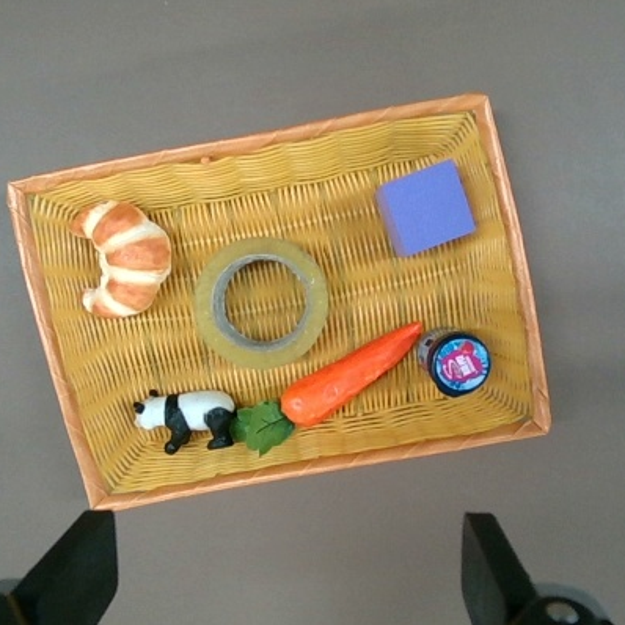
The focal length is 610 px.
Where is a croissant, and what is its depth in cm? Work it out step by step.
Location: (131, 244)
Edge pixels: (115, 201), (132, 315)
Size in the image = sqrt((132 - 115)**2 + (315 - 201)**2) = 115 px
Actual size ~ 9.6 cm
Distance from the camera = focal length * actual size / size in the image = 610 * 9.6 / 115 = 50.9 cm
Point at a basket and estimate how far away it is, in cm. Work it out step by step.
Location: (299, 184)
Edge pixels: (44, 351), (526, 259)
Size in the image = sqrt((526 - 44)**2 + (351 - 259)**2) = 491 px
Actual size ~ 39.8 cm
Distance from the camera = focal length * actual size / size in the image = 610 * 39.8 / 491 = 49.4 cm
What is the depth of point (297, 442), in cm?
54.3
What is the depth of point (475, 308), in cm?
54.5
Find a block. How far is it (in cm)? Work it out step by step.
Location: (424, 208)
Edge pixels: (384, 223), (465, 194)
Size in the image = sqrt((465 - 384)**2 + (223 - 194)**2) = 86 px
Actual size ~ 6.8 cm
Distance from the camera = focal length * actual size / size in the image = 610 * 6.8 / 86 = 48.2 cm
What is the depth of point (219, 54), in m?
0.54
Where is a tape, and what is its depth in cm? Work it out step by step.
Location: (256, 354)
Edge pixels: (195, 303), (327, 303)
Size in the image = 327 - 195 = 132 px
Actual size ~ 10.9 cm
Distance from the camera = focal length * actual size / size in the image = 610 * 10.9 / 132 = 50.4 cm
